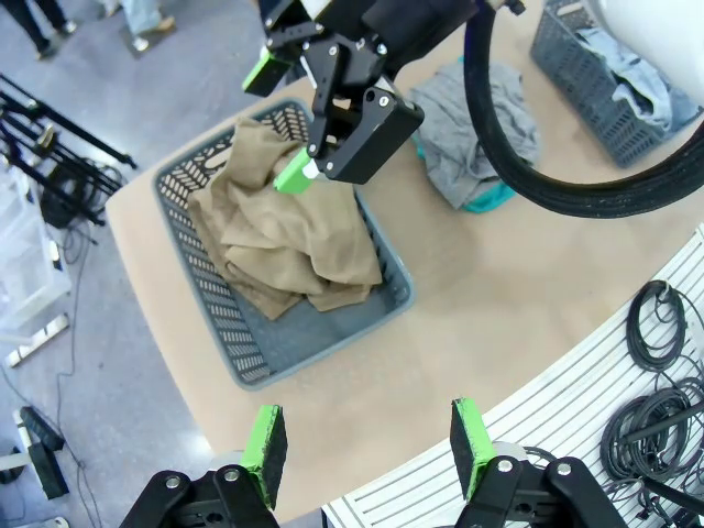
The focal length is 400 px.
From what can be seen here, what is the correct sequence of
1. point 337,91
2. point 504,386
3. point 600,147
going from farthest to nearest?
point 600,147, point 504,386, point 337,91

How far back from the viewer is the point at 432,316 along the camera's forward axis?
1.770 ft

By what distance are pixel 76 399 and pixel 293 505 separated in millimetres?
1465

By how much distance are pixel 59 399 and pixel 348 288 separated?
1.691 m

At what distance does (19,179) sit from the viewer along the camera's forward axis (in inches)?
59.07

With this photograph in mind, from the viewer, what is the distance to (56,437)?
1329mm

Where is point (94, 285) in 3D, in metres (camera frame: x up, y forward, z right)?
(-0.091, 1.497, -1.118)

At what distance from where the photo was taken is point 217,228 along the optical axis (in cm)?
49.8

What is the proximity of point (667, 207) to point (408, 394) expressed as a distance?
559 mm

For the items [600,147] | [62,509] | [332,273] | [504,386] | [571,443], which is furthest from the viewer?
[62,509]

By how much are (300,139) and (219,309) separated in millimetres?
272

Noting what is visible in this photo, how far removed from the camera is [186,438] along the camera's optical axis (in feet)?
4.471

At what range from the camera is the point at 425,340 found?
0.534m

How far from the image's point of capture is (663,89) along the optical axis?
39.2 centimetres

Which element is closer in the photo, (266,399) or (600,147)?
(266,399)

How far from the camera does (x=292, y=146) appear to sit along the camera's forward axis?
455mm

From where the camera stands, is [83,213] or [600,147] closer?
[600,147]

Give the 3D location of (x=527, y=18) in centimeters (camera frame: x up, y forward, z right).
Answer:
(48.6, 62.8, 35.0)

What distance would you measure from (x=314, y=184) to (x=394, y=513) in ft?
1.863

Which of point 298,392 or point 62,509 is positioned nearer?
point 298,392

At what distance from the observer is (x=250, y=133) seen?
416 mm

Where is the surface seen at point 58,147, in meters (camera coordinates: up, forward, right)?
(0.356, 0.954, -0.890)

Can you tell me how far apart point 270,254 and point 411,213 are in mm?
215
